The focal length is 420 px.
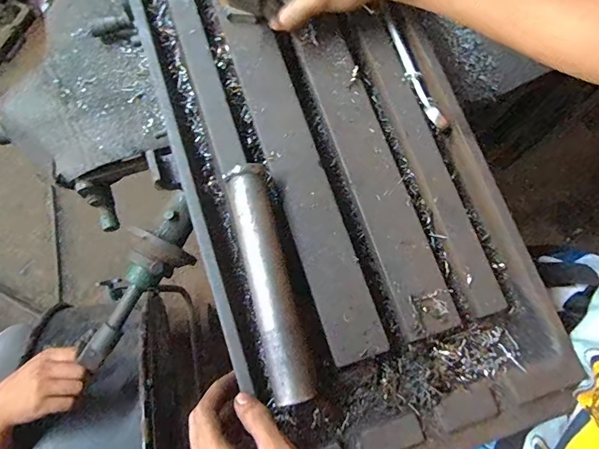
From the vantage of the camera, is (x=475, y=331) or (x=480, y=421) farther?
(x=475, y=331)

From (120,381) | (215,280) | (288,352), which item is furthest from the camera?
(120,381)

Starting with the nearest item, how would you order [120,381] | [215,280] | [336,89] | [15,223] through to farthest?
[215,280], [336,89], [120,381], [15,223]

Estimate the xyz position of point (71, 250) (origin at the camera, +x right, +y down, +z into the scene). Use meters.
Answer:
(-0.768, 0.088, 1.402)

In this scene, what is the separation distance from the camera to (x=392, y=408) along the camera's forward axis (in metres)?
0.350

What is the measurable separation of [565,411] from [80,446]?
629 mm

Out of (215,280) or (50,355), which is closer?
(215,280)

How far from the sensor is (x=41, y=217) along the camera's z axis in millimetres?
1477

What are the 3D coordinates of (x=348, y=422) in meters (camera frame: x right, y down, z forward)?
(0.040, 0.161, 0.345)

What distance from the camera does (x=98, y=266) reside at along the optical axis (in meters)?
1.400

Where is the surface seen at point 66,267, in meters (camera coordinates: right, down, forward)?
(-0.787, 0.147, 1.404)

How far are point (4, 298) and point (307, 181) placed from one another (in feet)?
4.625

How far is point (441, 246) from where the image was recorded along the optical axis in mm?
383

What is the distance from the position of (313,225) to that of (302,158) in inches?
2.49

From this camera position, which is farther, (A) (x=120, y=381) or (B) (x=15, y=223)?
(B) (x=15, y=223)

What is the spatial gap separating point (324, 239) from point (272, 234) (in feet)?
0.165

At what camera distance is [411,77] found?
15.80 inches

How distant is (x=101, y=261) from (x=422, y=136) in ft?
4.263

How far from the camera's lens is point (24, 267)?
4.639 ft

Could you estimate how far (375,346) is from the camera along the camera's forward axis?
0.345 meters

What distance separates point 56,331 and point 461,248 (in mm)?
711

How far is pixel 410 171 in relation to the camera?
15.67 inches

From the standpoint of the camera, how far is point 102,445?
64.3cm
